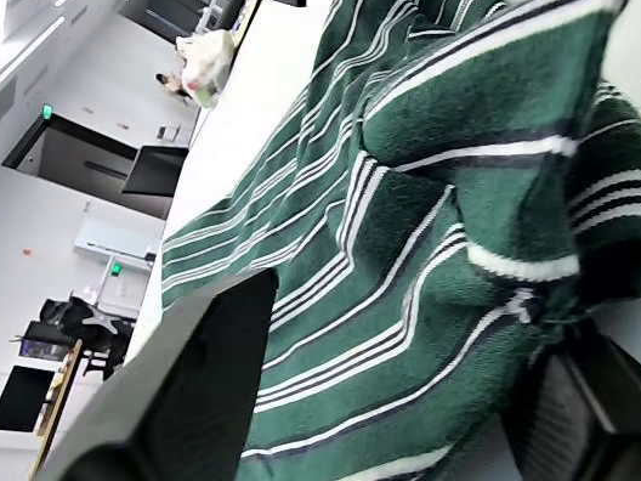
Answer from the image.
Can you tell me which is farther away, the point at (556, 112) or the point at (407, 443)?
the point at (407, 443)
How far away does the point at (452, 168) sit from the point where this was shot? Use cm.
7.3 cm
In this picture, how far from the camera is the point at (310, 423)? Use cm.
11.2 cm
Could you estimate how much farther the point at (381, 333) is from the camera than the point at (192, 313)? Use cm.
3.3 cm
Estimate the real-world distance between the point at (208, 259) and the point at (556, 112). Use cm.
26.8 cm
Find the distance between the point at (208, 259) and the camera. Use cm.
29.1 cm
